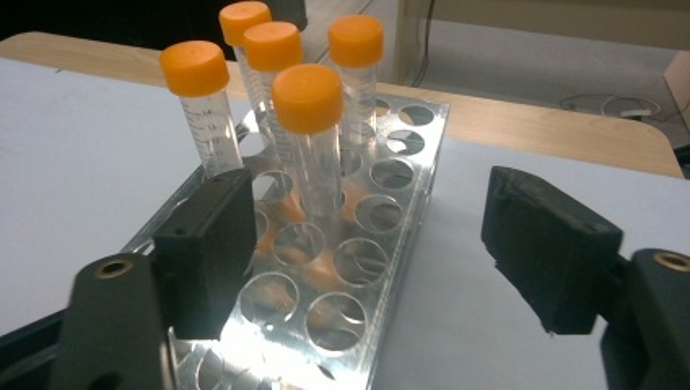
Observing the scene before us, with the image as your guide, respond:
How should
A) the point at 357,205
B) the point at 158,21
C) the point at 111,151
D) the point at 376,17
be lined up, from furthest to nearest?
1. the point at 376,17
2. the point at 158,21
3. the point at 111,151
4. the point at 357,205

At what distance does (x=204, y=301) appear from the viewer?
0.233ft

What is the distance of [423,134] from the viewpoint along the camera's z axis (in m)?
0.18

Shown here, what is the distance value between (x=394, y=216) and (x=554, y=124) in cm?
26.9

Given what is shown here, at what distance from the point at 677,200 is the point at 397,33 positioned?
138.0 centimetres

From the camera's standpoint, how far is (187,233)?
2.68 inches

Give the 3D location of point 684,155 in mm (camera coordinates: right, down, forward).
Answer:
(1019, -119, 1055)

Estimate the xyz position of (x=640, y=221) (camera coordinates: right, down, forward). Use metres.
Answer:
(0.193, 0.018, 0.229)

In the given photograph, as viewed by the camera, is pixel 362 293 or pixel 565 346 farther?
pixel 565 346

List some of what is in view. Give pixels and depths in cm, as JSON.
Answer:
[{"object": "shiny metal rack", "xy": [358, 268], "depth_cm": 12.4}]

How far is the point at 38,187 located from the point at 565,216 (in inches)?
13.09

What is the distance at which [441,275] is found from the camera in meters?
0.21

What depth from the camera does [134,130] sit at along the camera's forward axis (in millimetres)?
306

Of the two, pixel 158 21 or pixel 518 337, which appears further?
pixel 158 21

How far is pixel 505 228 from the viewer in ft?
0.29

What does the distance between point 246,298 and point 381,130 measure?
0.336ft

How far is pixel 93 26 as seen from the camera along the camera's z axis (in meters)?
1.32

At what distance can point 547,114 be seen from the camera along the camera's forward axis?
1.113 ft
